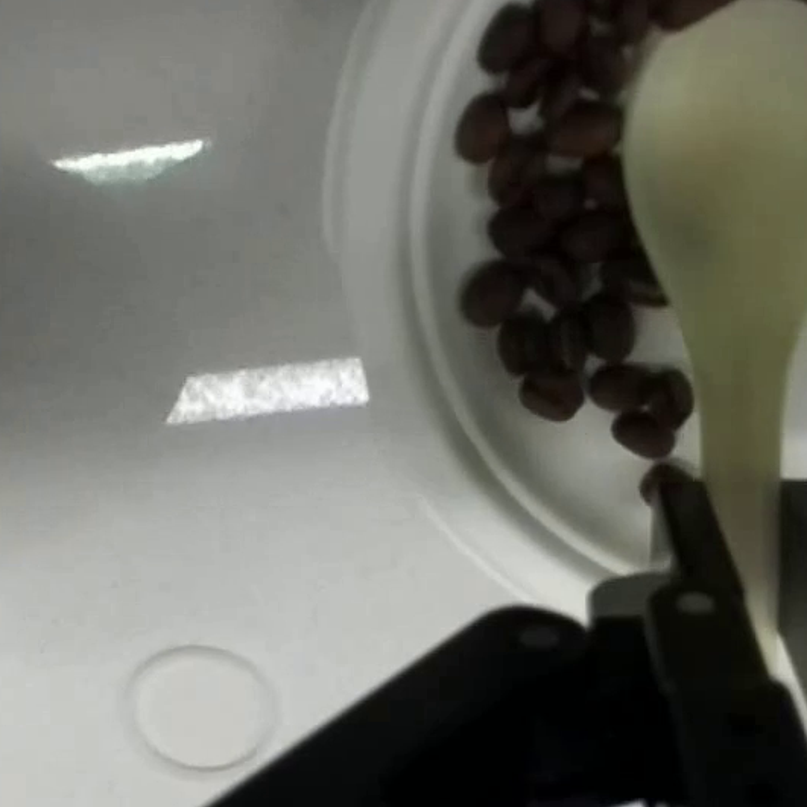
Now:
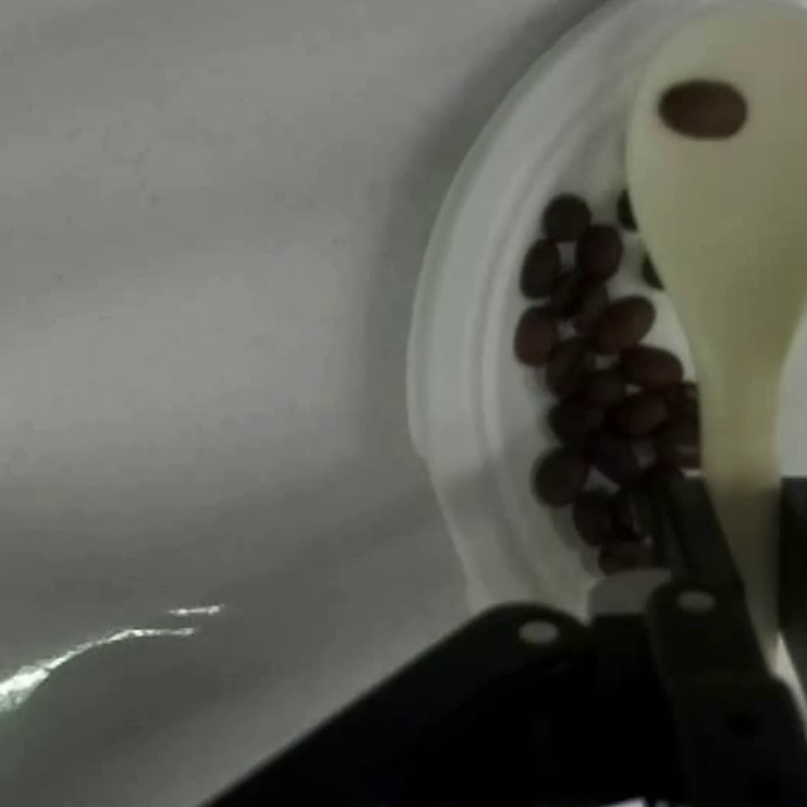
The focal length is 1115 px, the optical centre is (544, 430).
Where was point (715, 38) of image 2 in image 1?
out of view
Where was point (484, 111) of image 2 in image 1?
out of view
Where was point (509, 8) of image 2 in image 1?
out of view
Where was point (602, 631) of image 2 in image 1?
on the gripper
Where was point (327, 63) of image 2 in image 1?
out of view
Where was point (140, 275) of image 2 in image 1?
out of view
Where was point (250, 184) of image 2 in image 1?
out of view
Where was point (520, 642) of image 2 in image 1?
on the gripper
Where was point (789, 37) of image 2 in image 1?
out of view
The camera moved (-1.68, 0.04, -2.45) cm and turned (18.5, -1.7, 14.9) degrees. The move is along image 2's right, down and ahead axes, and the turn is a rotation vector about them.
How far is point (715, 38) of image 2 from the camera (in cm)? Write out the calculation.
Match in image 1: out of view, so can't triangulate
Estimated depth ≈ 16.9 cm
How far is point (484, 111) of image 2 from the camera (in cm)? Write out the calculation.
Match in image 1: out of view, so can't triangulate
Estimated depth ≈ 19.5 cm
